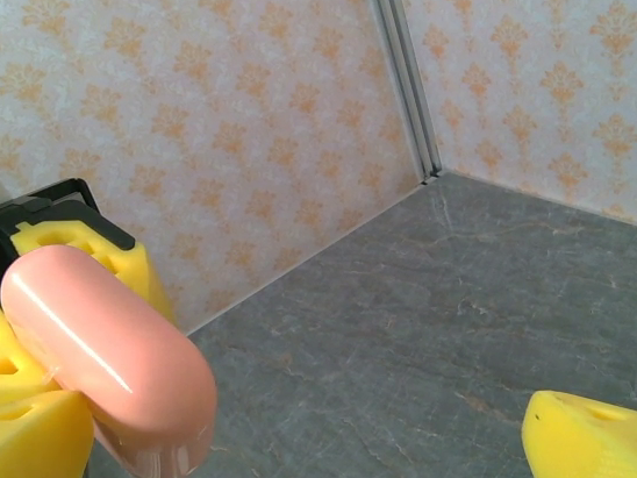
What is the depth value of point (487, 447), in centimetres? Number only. 39.8
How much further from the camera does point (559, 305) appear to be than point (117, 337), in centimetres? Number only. 41.1
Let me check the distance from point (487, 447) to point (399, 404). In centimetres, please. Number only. 9.5
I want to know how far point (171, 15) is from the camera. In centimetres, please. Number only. 62.2
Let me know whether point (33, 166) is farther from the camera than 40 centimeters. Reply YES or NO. YES
